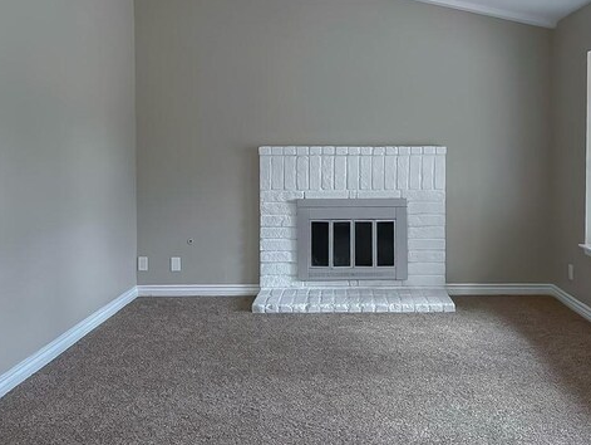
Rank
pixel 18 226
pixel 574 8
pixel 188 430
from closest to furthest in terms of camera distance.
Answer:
pixel 188 430 < pixel 18 226 < pixel 574 8

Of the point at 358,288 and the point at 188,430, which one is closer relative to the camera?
the point at 188,430

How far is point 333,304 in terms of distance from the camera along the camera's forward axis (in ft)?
13.8

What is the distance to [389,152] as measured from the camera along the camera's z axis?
447 centimetres

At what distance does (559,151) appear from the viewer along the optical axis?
4333 mm

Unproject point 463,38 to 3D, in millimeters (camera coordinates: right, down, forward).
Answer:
(1403, -1534, 4405)

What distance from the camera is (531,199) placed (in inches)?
178

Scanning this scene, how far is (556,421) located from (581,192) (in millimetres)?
2128

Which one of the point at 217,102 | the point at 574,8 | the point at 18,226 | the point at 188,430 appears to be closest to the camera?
the point at 188,430

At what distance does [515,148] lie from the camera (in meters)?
4.48

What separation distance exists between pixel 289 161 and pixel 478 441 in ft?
9.17

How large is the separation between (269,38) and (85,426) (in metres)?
3.23

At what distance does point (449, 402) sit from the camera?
8.53ft

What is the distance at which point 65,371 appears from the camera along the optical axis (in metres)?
3.14

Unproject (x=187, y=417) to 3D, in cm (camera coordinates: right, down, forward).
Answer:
(-48, 88, 253)

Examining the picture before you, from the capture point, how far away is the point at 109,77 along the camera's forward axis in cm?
409

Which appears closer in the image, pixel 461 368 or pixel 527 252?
pixel 461 368

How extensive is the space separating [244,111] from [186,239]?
118 cm

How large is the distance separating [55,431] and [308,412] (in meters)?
1.09

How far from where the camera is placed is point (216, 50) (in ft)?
14.8

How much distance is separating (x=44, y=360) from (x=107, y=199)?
128cm

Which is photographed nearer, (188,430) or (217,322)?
(188,430)

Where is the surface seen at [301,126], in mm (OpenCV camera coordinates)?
(54, -809, 4550)
